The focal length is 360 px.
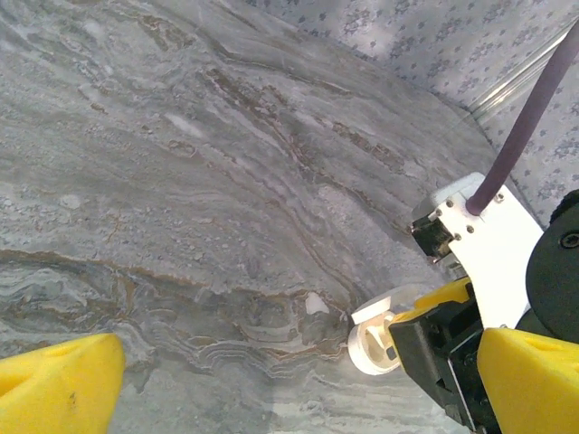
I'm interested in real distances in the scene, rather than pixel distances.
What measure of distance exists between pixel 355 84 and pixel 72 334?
18.85 inches

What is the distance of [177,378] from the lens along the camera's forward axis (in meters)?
0.194

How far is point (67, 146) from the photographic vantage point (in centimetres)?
22.7

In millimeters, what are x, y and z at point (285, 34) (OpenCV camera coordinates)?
(-12, -250, 483)

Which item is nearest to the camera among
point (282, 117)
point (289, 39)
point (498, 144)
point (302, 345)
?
point (302, 345)

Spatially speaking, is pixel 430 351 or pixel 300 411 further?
pixel 300 411

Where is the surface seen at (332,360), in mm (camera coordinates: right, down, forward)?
(28, 103, 255)

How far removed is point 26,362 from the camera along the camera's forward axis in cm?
7.5

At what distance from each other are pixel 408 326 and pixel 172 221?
16.6 cm

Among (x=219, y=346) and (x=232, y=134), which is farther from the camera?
(x=232, y=134)

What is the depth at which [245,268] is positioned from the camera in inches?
10.05

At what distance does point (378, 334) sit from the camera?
0.879 feet

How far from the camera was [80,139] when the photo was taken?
0.772 feet

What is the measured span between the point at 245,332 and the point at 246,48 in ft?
1.071

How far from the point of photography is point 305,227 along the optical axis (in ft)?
1.018

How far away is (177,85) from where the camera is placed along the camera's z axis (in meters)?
0.314

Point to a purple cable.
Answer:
(529, 108)

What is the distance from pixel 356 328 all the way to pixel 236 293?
9.4cm
